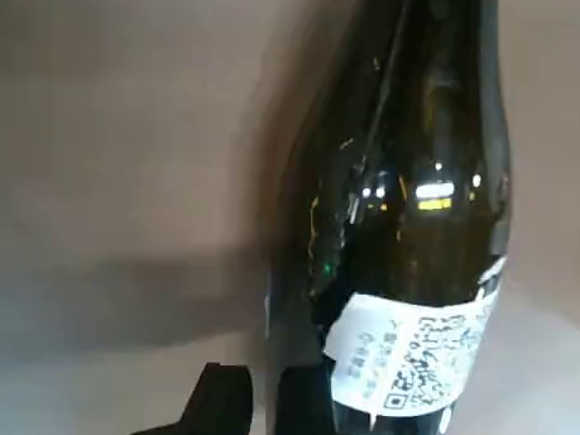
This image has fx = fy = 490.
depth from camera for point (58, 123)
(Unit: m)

0.156 m.

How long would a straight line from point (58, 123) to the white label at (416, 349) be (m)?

0.135 m.

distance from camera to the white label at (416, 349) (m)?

0.156 m.

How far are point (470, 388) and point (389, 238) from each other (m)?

0.294 m.

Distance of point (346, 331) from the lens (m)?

0.158 m.

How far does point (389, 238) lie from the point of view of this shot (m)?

0.146 m.

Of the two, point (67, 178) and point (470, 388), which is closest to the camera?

Point (67, 178).

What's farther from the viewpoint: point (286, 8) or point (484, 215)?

Point (286, 8).

